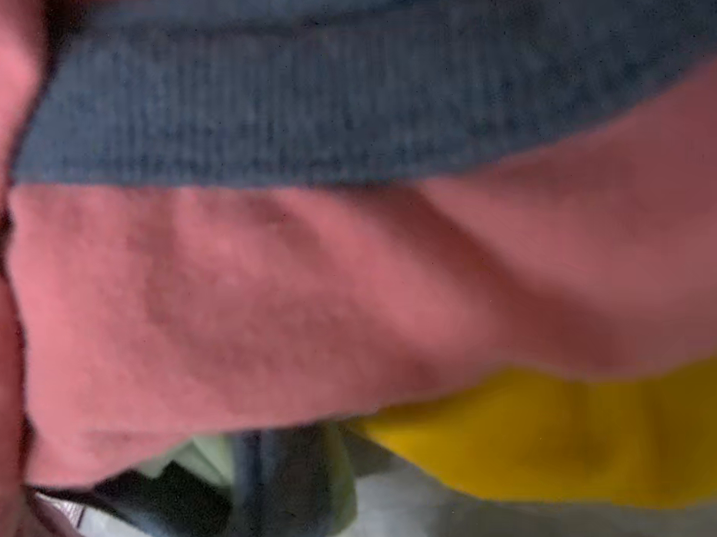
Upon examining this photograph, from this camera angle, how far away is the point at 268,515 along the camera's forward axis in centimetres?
8.2

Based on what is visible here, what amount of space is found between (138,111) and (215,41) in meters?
0.011

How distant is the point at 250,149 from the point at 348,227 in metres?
0.013

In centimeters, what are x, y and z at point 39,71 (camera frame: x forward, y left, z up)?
(5.3, 3.5, 2.0)

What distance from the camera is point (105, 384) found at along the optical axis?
0.056 m

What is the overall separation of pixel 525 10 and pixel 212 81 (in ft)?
0.101

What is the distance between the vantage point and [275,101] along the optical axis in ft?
0.176

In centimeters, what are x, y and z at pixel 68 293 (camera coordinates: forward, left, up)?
(5.5, 3.4, -0.3)

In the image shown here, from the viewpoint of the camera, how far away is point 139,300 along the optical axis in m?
0.054

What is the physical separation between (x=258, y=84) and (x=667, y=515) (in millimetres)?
84

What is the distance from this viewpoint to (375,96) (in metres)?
0.054

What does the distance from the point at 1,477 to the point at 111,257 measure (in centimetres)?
4.0

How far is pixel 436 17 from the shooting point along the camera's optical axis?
0.180 ft

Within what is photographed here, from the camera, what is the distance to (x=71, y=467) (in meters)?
0.066

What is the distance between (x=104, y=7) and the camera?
0.056 meters

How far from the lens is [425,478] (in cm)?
10.8

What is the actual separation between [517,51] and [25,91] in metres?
0.051

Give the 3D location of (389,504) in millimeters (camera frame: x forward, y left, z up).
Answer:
(113, -6, -48)
